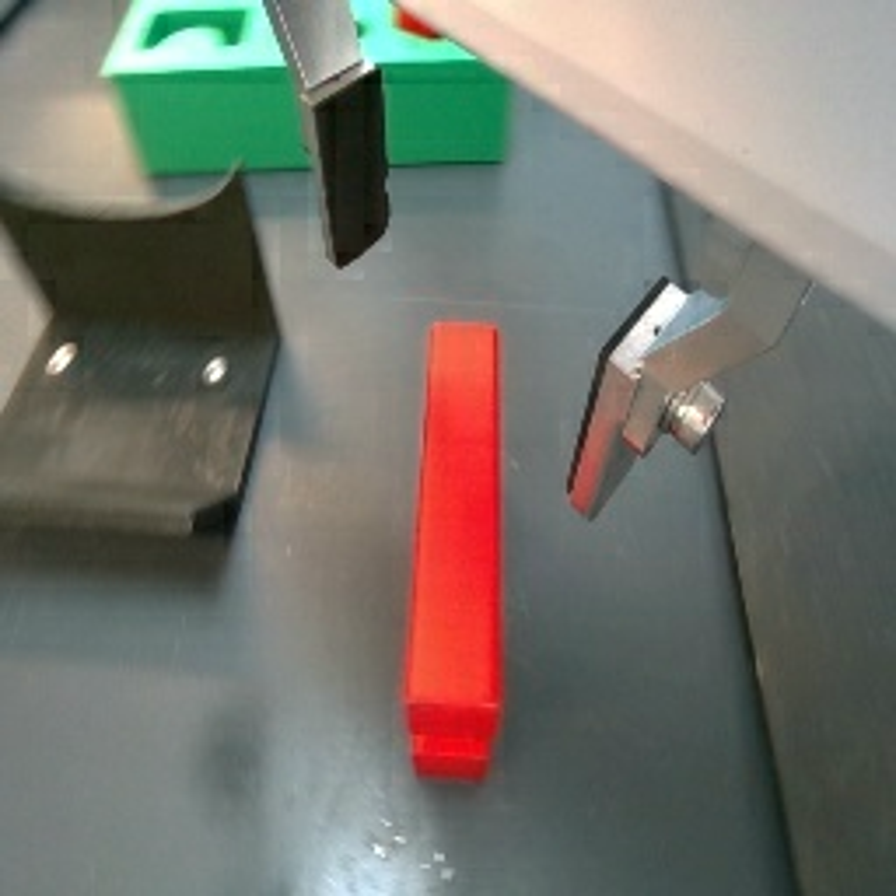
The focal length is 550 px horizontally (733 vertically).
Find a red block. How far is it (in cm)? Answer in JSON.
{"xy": [456, 642], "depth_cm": 14.3}
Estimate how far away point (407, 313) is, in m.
0.286
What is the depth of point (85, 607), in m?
0.214
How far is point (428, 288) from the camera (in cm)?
29.4
